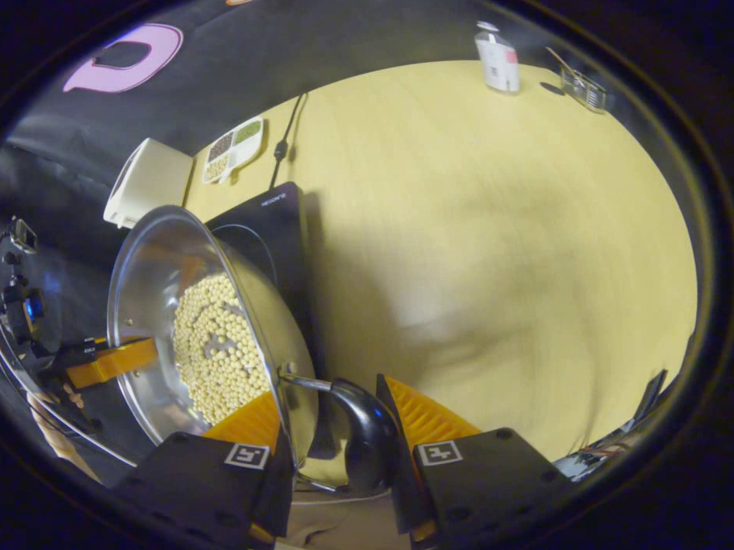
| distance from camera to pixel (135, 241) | 16.6 cm. |
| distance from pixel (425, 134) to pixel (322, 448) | 31.3 cm. |
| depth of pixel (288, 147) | 23.0 cm. |
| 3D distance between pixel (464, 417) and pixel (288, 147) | 32.2 cm. |
